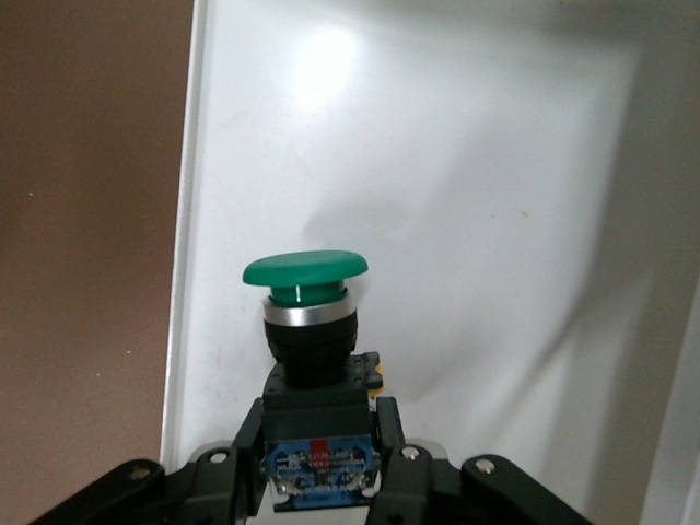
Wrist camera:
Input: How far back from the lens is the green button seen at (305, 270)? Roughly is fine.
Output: Around 12 centimetres
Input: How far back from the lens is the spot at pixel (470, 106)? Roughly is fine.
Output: Around 21 centimetres
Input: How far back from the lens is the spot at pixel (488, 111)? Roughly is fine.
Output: Around 21 centimetres
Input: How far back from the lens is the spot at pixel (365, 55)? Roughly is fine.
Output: Around 21 centimetres
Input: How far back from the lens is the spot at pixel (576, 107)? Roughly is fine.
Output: Around 21 centimetres
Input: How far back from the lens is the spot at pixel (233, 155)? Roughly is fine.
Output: Around 22 centimetres
